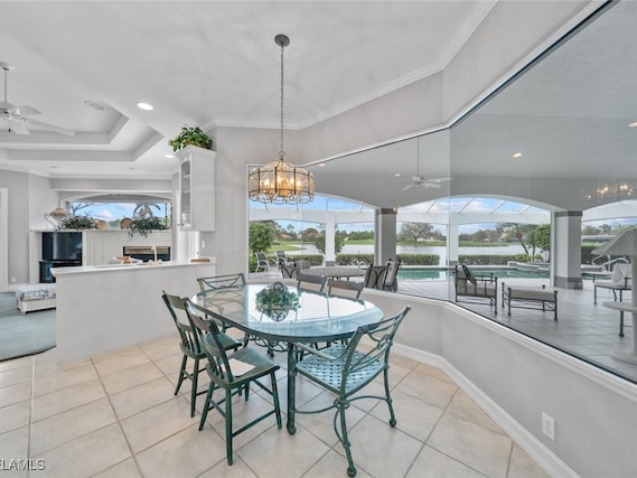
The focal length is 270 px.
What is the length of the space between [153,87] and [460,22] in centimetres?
315

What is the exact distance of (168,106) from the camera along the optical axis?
11.5 feet

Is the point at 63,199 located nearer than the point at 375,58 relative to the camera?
No

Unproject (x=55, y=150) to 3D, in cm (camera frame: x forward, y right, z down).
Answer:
(575, -548, -185)

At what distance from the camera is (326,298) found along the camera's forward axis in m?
2.42

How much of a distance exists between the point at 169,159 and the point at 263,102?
11.5ft

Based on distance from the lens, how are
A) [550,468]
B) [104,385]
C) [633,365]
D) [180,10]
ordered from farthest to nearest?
1. [104,385]
2. [180,10]
3. [550,468]
4. [633,365]

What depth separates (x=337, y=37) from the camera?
2.26 meters

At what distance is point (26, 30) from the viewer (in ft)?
7.49

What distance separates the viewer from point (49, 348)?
317 centimetres

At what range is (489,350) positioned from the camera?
1.99 metres

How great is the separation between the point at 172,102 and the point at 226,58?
1257 millimetres

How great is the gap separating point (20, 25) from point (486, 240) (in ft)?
15.0

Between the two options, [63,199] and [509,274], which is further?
[63,199]

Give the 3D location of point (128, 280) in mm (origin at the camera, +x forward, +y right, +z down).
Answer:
(3253, -2260, 494)

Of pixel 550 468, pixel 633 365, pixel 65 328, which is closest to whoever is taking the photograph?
pixel 633 365

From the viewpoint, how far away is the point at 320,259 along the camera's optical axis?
22.9ft

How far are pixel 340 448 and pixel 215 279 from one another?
7.78ft

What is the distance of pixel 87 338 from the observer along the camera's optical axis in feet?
9.82

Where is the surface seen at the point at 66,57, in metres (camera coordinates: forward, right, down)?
(2.59, -2.37, -1.71)

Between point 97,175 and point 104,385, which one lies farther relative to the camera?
point 97,175

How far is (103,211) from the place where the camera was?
7.76 metres

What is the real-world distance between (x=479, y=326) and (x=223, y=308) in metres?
2.06
